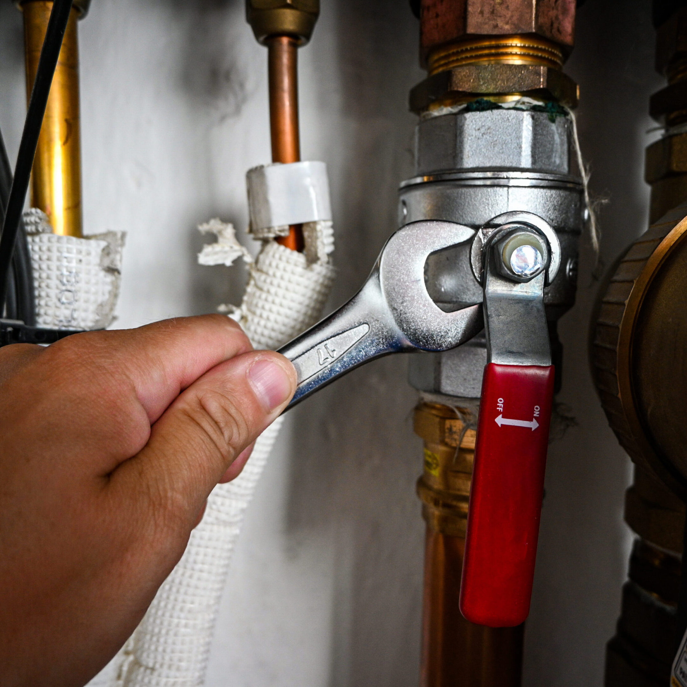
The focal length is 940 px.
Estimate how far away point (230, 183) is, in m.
0.340
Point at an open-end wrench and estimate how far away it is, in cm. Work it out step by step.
Pixel: (386, 312)
Edge pixels: (288, 405), (474, 235)
Span in the image = sqrt((474 - 288)**2 + (405 - 235)**2) = 252 px
Real span ~ 7.1 cm
Depth = focal length * real span / span in the image = 940 * 7.1 / 252 = 26.5 cm
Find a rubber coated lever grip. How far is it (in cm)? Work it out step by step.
Pixel: (507, 495)
Edge pixels: (492, 627), (519, 367)
Span in the image = sqrt((519 - 492)**2 + (627 - 367)**2) = 261 px
Real span ~ 6.8 cm
Depth = focal length * real span / span in the image = 940 * 6.8 / 261 = 24.5 cm
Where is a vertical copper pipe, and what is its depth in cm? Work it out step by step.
Pixel: (285, 114)
Edge pixels: (281, 36), (293, 250)
Span in the image = sqrt((293 - 281)**2 + (250 - 36)**2) = 214 px
Real span ~ 7.0 cm
Depth = focal length * real span / span in the image = 940 * 7.0 / 214 = 30.7 cm
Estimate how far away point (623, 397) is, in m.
0.254
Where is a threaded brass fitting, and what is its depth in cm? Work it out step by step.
Pixel: (445, 468)
Edge pixels: (440, 405), (451, 535)
Span in the image = sqrt((451 - 440)**2 + (535 - 405)**2) = 130 px
Real span ~ 4.1 cm
Depth = focal length * real span / span in the image = 940 * 4.1 / 130 = 29.6 cm
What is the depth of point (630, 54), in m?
0.335
